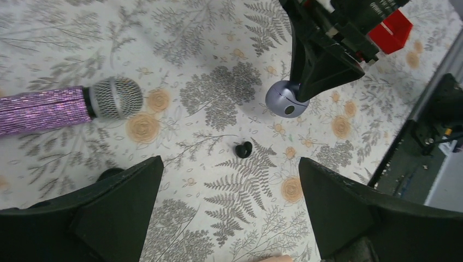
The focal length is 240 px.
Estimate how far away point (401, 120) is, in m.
0.47
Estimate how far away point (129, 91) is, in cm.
25.7
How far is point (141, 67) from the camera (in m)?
0.31
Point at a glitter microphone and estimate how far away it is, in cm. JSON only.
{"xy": [36, 111], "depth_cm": 23.1}
